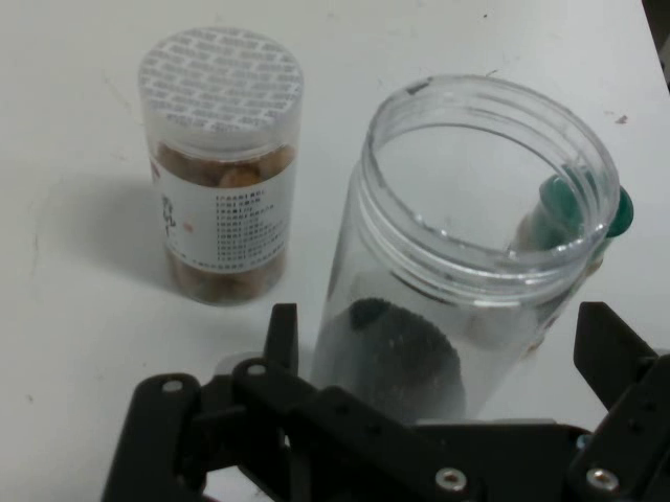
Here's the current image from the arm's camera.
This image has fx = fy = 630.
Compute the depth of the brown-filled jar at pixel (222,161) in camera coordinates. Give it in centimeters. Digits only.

24.5

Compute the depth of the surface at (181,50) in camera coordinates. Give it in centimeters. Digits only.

25.5

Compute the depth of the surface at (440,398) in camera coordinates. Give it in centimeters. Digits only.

19.7

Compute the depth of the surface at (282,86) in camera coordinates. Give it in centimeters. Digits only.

25.1

